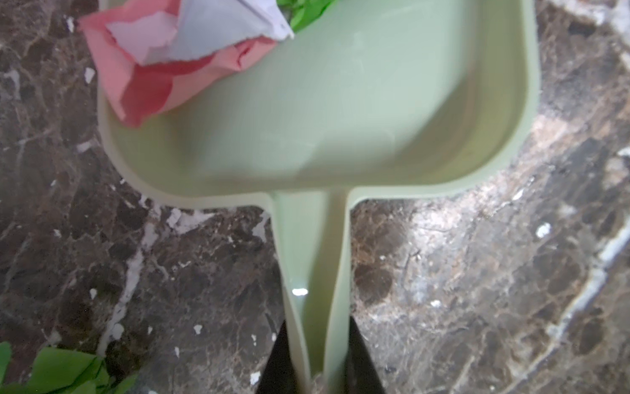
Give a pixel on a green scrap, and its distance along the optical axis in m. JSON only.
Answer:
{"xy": [30, 390], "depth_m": 0.134}

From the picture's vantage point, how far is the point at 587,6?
0.091 m

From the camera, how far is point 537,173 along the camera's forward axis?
0.105 meters

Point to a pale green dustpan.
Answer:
(530, 56)

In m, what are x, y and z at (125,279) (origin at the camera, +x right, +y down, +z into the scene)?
(-0.089, 0.035, 0.139)

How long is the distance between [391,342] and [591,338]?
0.078 meters

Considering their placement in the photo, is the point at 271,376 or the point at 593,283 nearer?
the point at 271,376

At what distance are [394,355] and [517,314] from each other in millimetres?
52

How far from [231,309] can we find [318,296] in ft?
0.243

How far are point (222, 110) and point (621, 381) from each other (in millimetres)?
185

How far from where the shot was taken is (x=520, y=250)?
112 millimetres

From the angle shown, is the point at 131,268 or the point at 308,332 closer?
the point at 308,332

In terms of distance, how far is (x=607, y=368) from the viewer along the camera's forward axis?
0.388 feet

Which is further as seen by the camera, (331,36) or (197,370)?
(197,370)

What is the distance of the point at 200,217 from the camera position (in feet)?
0.417

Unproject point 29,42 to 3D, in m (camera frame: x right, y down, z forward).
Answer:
(-0.124, -0.063, 0.120)

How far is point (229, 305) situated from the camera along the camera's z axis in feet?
0.442

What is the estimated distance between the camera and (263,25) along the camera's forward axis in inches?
3.13

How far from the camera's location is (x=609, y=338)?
11.5cm
